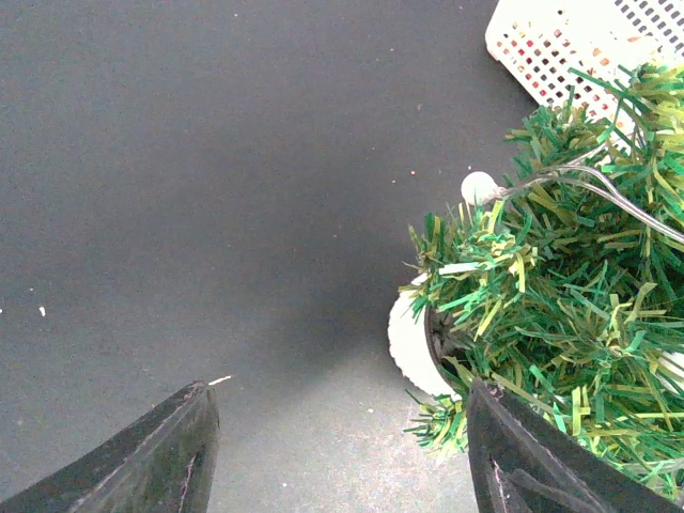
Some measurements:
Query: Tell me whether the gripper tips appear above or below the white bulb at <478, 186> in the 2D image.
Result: below
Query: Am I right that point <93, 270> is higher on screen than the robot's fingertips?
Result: yes
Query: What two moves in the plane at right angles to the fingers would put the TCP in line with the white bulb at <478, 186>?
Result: 61 mm right / 17 mm up
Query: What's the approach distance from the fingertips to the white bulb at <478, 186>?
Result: 121 mm
